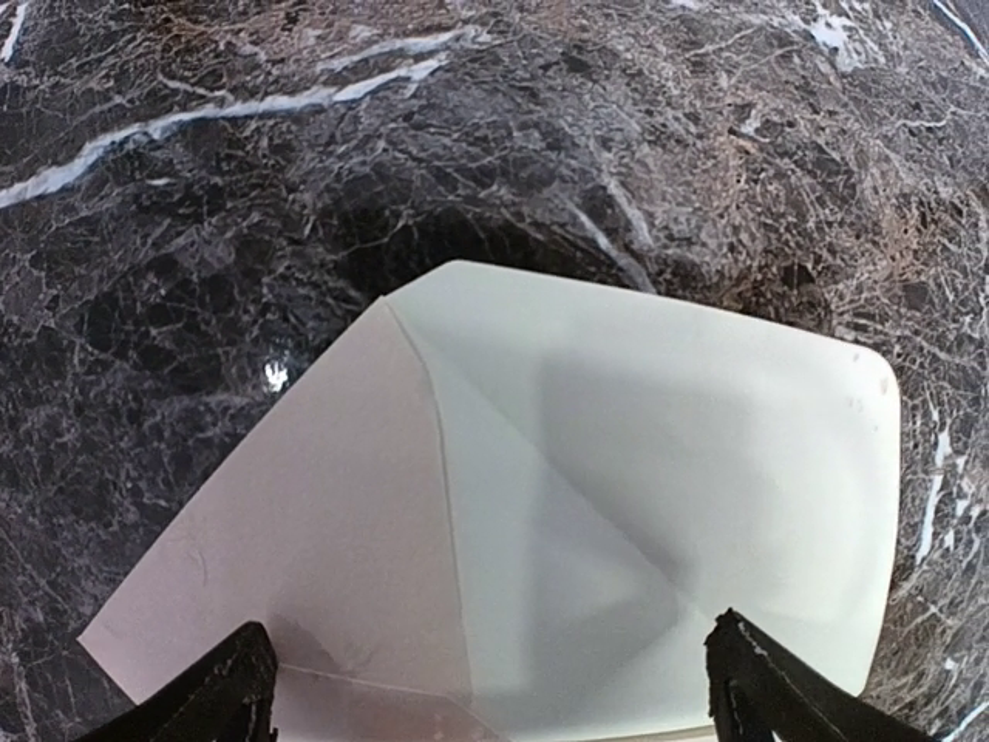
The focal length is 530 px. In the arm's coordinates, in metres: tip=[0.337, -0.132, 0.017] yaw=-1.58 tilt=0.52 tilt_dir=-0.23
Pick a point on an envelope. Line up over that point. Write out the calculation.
Envelope: pixel (489, 529)
Going straight down, the gripper lands at: (489, 641)
Offset right in the image ~ 0.001 m
Offset up in the image ~ 0.024 m
Image right, in the arm's axes = (cos(yaw), sin(yaw)) = (cos(-1.58), sin(-1.58)) = (-0.009, -1.000)
Image up, in the arm's axes = (-sin(yaw), cos(yaw)) = (1.000, -0.009)
Move = offset right * image right + offset up * image up = 0.001 * (-0.009, -1.000) + 0.024 * (1.000, -0.009) = (0.024, -0.001) m
Goal = tip + move = (0.337, -0.132) + (0.024, -0.001) = (0.361, -0.133) m
Length of the move = sqrt(0.024**2 + (-0.001)**2) = 0.024 m
Already lined up (within 0.02 m)? 0.024 >= 0.02, so no
